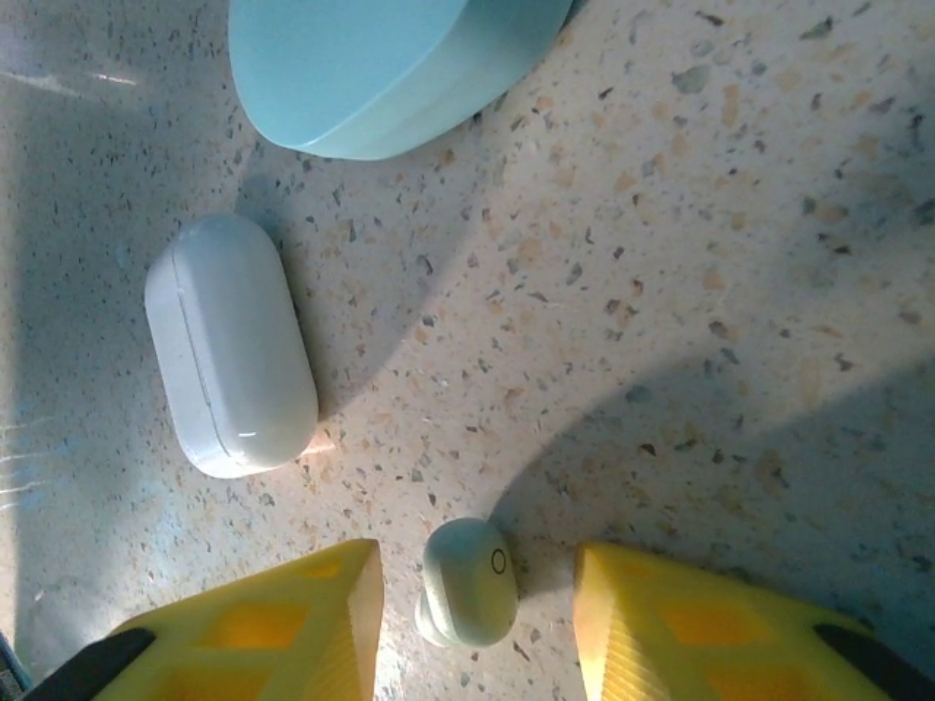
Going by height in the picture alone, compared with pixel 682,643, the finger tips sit higher.
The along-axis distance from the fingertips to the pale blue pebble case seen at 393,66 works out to 1.6 cm.
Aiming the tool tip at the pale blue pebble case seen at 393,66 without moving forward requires 1.1 cm to the left and 7.3 cm up.
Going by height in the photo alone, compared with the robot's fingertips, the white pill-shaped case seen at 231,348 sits higher.
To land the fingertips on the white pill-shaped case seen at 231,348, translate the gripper 5.1 cm to the left, 2.1 cm up and 3.9 cm forward.
